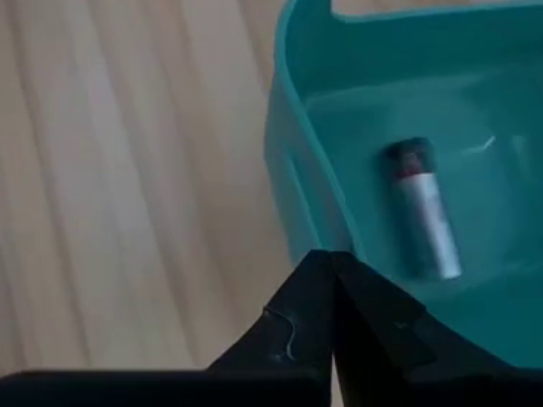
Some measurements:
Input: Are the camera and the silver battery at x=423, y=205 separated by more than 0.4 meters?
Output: nope
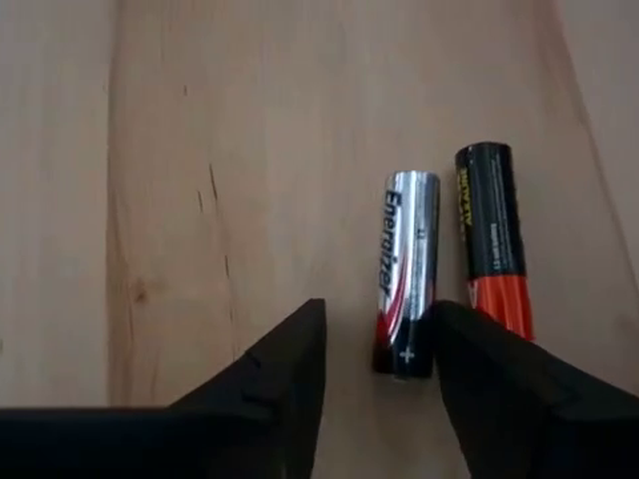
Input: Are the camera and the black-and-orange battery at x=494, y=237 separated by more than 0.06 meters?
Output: yep
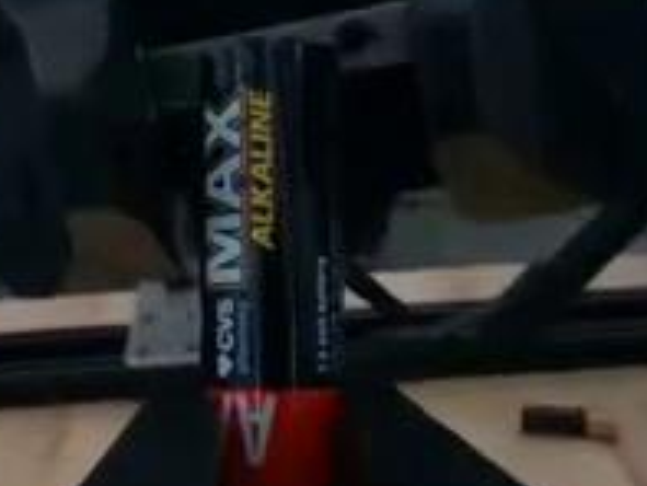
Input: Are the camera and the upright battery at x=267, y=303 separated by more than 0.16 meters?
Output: nope
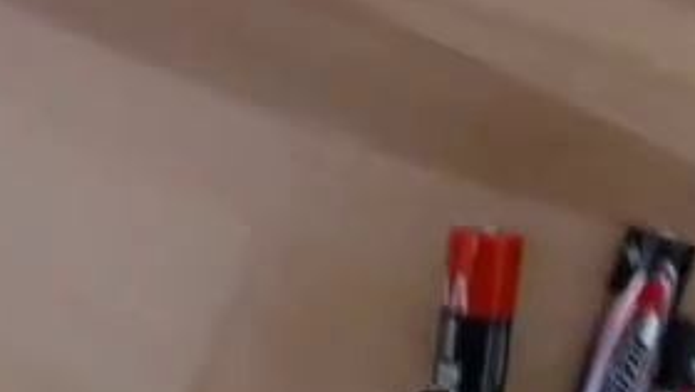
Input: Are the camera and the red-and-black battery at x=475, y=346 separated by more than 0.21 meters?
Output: nope
